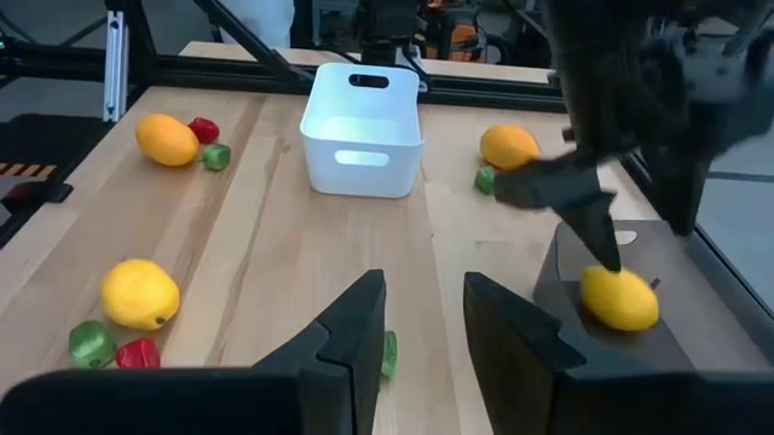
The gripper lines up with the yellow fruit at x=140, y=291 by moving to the left.
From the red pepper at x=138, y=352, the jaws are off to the right as seen in the photo.
